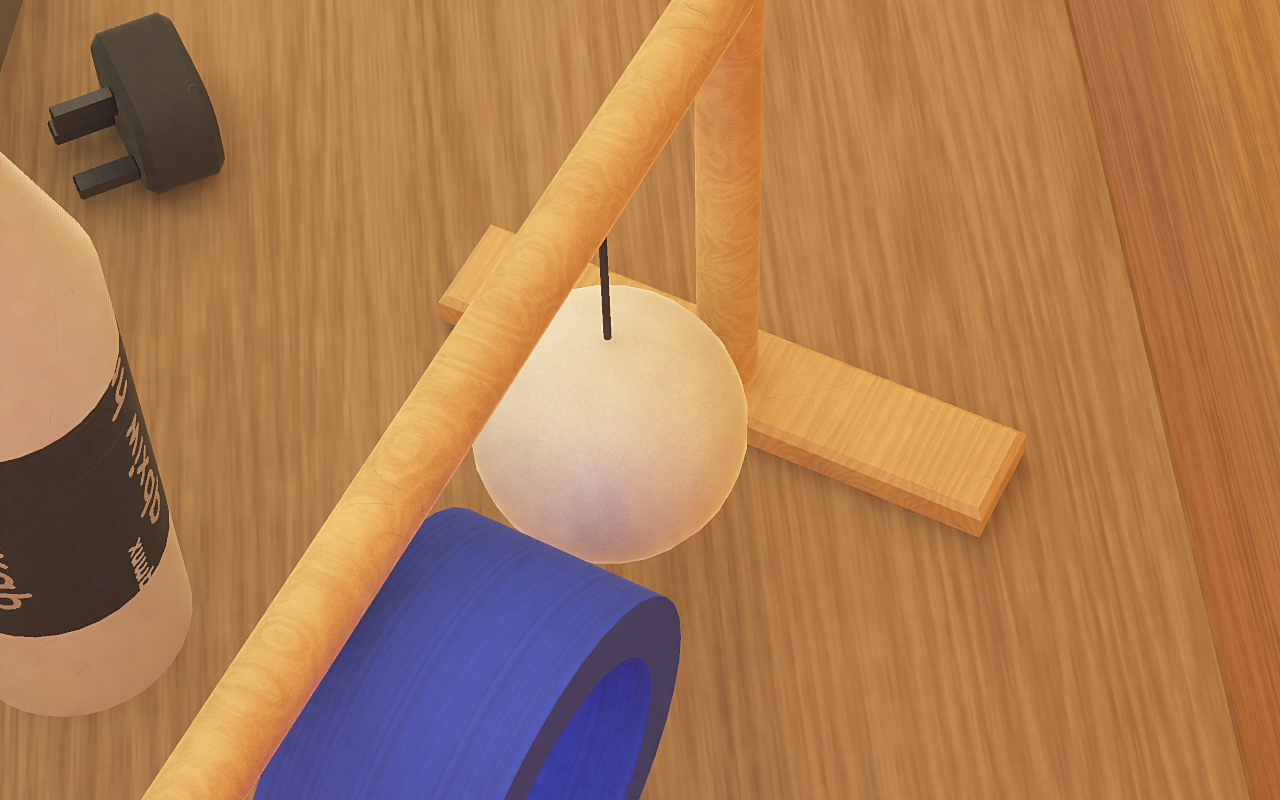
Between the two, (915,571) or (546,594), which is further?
(915,571)

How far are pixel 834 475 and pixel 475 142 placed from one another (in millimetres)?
154

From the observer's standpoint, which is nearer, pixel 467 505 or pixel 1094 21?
pixel 467 505

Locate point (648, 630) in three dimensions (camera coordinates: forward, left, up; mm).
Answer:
(626, -2, -48)

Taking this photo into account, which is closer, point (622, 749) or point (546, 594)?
point (546, 594)

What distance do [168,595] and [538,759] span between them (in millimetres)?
187

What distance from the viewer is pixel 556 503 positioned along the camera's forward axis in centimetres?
69.2

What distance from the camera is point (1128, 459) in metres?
0.792

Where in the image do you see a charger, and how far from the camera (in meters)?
[144, 111], 0.821 meters

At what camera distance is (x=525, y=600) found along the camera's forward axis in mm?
601

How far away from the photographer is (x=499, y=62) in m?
0.876

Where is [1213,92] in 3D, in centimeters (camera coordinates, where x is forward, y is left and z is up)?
(85.8, -16.4, 8.8)

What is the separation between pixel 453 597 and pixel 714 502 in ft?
0.397

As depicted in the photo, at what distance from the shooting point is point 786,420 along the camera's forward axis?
787mm

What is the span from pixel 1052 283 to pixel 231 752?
342 millimetres

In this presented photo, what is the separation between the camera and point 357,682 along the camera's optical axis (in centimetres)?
58.9

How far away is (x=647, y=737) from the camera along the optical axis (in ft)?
2.165

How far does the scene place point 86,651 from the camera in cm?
73.1
